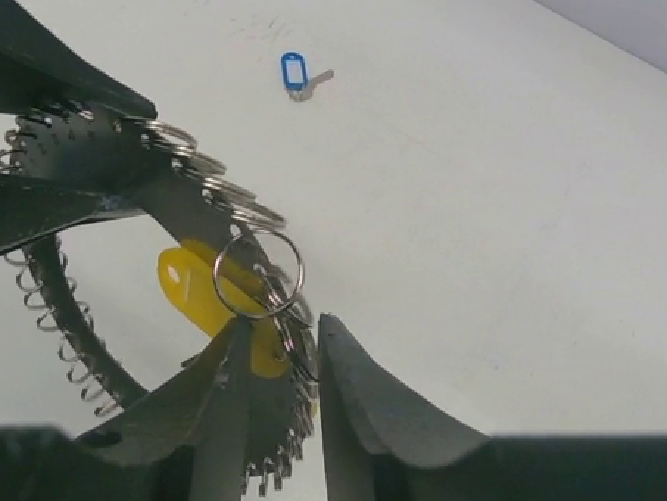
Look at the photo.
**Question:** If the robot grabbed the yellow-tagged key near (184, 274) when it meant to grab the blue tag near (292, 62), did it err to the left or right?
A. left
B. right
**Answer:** A

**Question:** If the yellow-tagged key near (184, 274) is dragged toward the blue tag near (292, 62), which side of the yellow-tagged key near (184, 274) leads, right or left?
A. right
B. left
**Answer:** A

